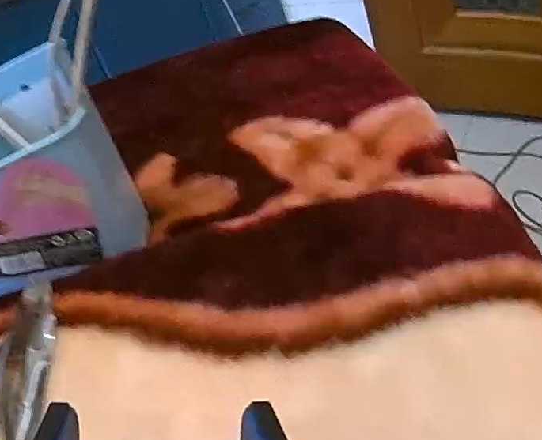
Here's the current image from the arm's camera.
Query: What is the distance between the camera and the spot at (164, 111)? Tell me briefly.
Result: Estimated at 15 inches.
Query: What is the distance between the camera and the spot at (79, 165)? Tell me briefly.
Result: Estimated at 9 inches.
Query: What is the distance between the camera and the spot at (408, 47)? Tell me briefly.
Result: Estimated at 53 inches.
